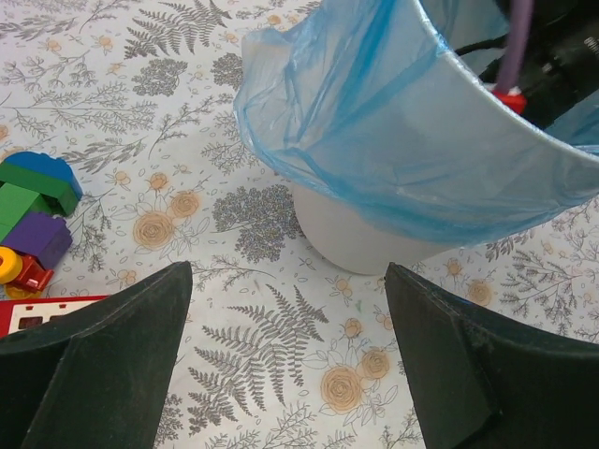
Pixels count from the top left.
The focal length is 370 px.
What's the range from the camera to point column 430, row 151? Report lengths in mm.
177 mm
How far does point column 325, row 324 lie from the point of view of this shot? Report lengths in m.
0.359 m
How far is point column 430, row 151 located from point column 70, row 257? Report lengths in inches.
12.9 in
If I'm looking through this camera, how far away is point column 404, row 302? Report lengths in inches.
5.0 in
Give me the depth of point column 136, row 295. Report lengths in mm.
104 mm
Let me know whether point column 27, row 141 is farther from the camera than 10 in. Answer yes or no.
Yes
